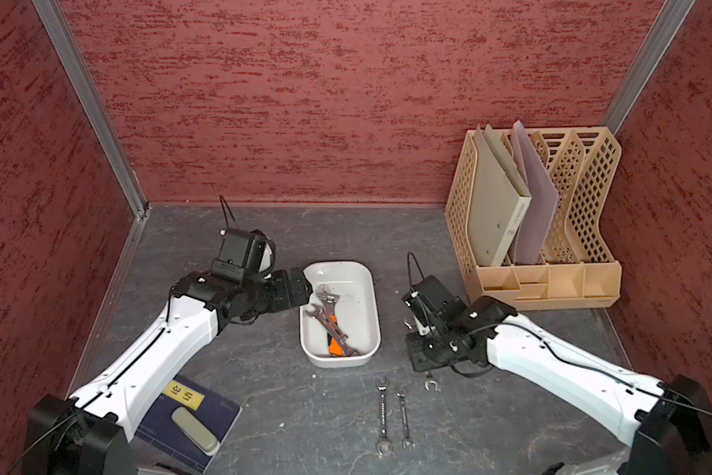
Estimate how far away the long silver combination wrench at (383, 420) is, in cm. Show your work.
Actual span ≈ 14.1 cm
Edges: (383, 382), (383, 457)
Span in pixels = 457 - 382 = 75 px
Focal length ≈ 440 px
Distance = focal length × actual span / span in pixels = 440 × 14.1 / 75 = 82.7 cm
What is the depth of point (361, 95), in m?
0.998
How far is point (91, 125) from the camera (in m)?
1.029
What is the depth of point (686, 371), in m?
0.841
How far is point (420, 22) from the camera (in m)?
0.875
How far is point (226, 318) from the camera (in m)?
0.603
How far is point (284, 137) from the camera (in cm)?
109.1
